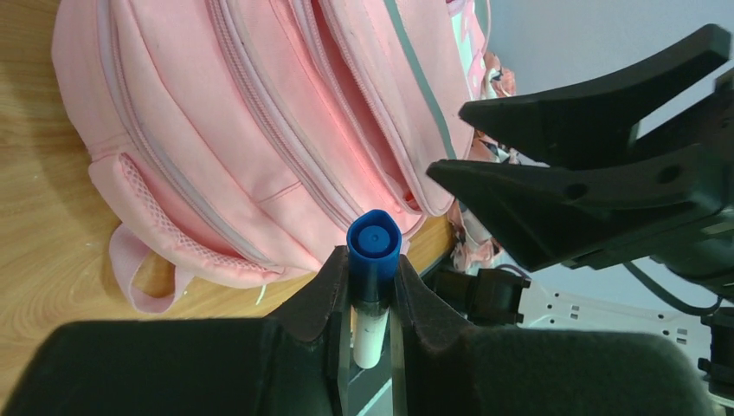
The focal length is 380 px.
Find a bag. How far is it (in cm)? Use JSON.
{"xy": [263, 110], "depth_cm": 18.3}
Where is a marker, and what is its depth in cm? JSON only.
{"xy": [373, 234], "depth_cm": 10.4}
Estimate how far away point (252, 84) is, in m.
0.177
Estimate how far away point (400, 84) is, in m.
0.222
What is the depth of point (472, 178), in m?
0.190
